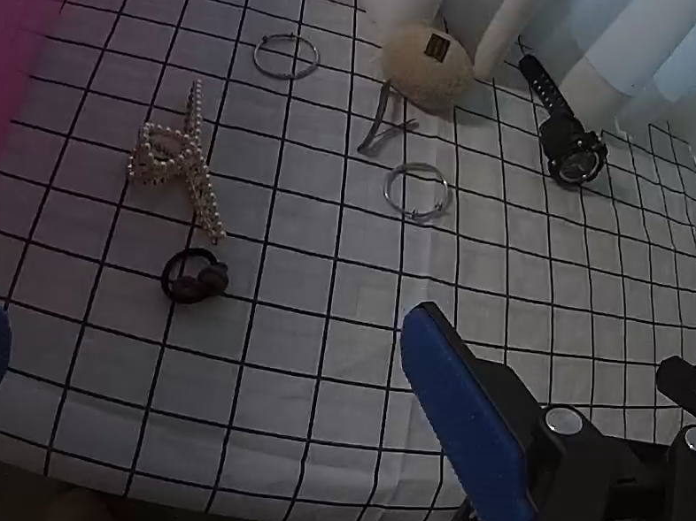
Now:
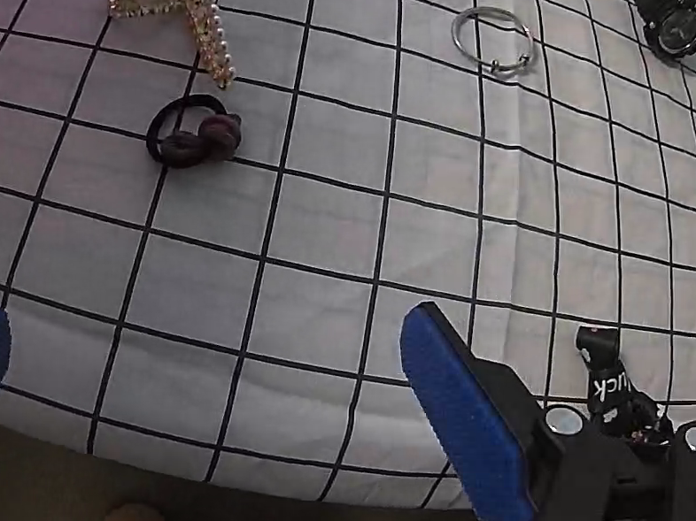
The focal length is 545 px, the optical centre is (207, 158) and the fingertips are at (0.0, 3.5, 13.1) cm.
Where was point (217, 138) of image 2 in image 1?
[211, 282]
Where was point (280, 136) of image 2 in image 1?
[254, 276]
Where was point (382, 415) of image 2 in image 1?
[325, 465]
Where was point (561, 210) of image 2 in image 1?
[458, 321]
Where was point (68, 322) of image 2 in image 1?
[111, 408]
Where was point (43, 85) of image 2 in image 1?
[81, 234]
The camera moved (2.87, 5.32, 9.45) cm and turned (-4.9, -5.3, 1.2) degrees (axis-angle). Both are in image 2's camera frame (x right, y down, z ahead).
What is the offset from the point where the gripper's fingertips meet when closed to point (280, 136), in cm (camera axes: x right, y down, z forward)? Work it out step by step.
Same point in image 1: (254, 276)
Lens distortion: small
With the camera's turn undone = (254, 276) rotated by (4.9, 5.3, -1.2) degrees = (306, 228)
Disparity in y = 228 - 136 = 92 px
Pixels from centre = 228 - 158 = 70 px
Depth = (focal length * move down - pixels from centre * move ahead) / disparity = (545 * 5.32 - 70 * 9.45) / 92 = (2899.4 - 661.5) / 92 = 2237.9 / 92 = 24.3 cm
Right of the camera = (x - centre x) * depth / focal length = (280 - 207) * 24.3 / 545 = 3.3 cm
Down from the camera = (y - centre y) * depth / focal length = (136 - 158) * 24.3 / 545 = -1.0 cm
From the fingertips = (right, down, depth) - fingertips = (3.3, -1.0, 24.3) - (0.0, 3.5, 13.1) = (3.3, -4.5, 11.2) cm
Between the fingers? no
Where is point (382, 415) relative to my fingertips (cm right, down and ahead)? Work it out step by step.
Same point in image 1: (325, 465)
Lens distortion: too large to triangulate
Estimated depth ~ 18.7 cm
Right of the camera ~ 6.8 cm
Down from the camera ~ 10.0 cm
From the fingertips = (right, down, depth) - fingertips = (6.8, 10.0, 18.7) - (0.0, 3.5, 13.1) = (6.8, 6.5, 5.6) cm
Between the fingers? no
